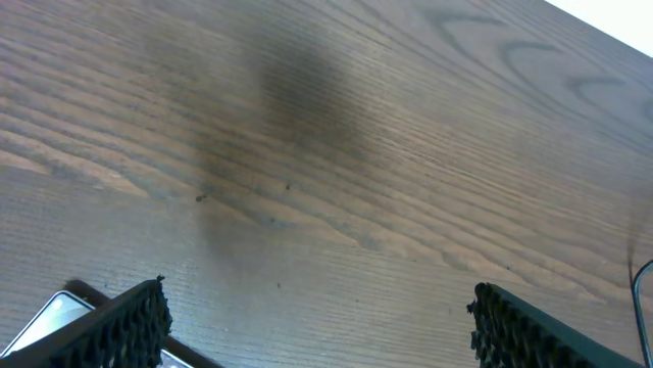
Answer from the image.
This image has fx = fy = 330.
left/right + up/down from the gripper's centerline to the phone
[m] Leave out the unit. Positive means right and up.

[-0.156, -0.079]

Determine the axial distance between the fingertips and the phone. [m] Leave out the unit.

0.071

